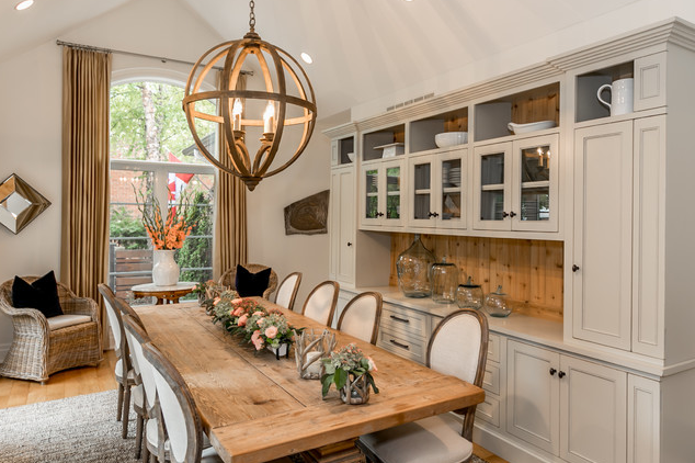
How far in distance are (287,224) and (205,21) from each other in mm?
2616

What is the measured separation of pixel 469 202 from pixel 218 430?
7.52 ft

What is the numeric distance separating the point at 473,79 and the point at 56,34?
423 centimetres

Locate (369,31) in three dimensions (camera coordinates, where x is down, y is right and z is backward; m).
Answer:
(-1.72, 0.20, -4.29)

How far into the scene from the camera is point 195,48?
601 centimetres

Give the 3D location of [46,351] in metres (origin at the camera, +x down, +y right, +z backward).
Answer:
(1.03, -2.58, -4.54)

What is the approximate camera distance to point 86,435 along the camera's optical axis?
3462 mm

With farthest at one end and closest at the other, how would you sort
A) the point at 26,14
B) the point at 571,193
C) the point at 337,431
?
the point at 26,14 > the point at 571,193 > the point at 337,431

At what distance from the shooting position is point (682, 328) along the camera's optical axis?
2353 mm

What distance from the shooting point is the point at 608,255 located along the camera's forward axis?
252cm

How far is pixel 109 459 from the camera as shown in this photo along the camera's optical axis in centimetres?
313

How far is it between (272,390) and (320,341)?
0.33 m

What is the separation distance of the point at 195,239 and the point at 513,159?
4127mm

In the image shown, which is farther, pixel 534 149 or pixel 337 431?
pixel 534 149

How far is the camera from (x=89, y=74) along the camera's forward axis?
5.43 meters

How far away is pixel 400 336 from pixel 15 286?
349 centimetres

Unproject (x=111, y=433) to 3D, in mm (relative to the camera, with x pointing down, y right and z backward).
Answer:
(1330, -1551, -3474)

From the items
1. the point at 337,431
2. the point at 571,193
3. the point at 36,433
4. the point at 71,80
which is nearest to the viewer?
the point at 337,431

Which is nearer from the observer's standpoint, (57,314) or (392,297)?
(392,297)

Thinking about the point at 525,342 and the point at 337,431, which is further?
the point at 525,342

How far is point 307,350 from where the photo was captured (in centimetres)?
236

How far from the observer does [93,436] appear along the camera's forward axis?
11.3ft

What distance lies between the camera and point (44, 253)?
5327mm
